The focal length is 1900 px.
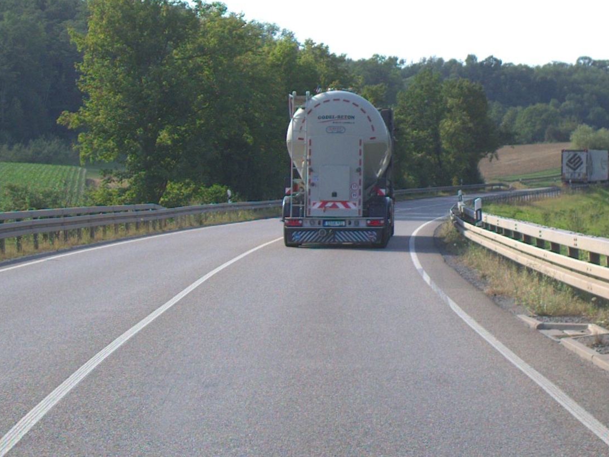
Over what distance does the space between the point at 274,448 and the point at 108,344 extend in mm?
6790

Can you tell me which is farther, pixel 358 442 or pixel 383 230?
pixel 383 230

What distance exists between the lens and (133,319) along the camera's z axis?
21.4 metres

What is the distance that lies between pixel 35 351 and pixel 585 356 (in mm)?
5029

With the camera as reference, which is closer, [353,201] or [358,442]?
[358,442]

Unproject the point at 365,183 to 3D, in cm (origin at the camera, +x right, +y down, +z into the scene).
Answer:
(145, -106, 4478)

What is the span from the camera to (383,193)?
46.4m

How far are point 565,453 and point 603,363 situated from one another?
221 inches

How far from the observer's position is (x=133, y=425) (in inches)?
482

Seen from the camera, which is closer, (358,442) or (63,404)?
(358,442)

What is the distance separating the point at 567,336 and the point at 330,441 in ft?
28.9

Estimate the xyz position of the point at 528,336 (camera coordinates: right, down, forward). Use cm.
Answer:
(232, 112, 1984)

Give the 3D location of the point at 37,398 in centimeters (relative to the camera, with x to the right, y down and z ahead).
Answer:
(-191, 121, 1358)

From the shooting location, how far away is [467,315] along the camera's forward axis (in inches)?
900

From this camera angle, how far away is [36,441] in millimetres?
11519

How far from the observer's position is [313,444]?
37.7ft

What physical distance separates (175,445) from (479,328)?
31.3ft

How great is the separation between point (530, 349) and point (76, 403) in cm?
626

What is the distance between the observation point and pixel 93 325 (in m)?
20.5

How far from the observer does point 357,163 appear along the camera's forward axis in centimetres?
4519

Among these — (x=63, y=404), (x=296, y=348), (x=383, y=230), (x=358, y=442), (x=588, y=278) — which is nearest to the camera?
(x=358, y=442)

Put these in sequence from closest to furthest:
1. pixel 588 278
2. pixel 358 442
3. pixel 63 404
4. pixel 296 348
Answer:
pixel 358 442 < pixel 63 404 < pixel 296 348 < pixel 588 278

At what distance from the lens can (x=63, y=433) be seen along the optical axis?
1186 centimetres
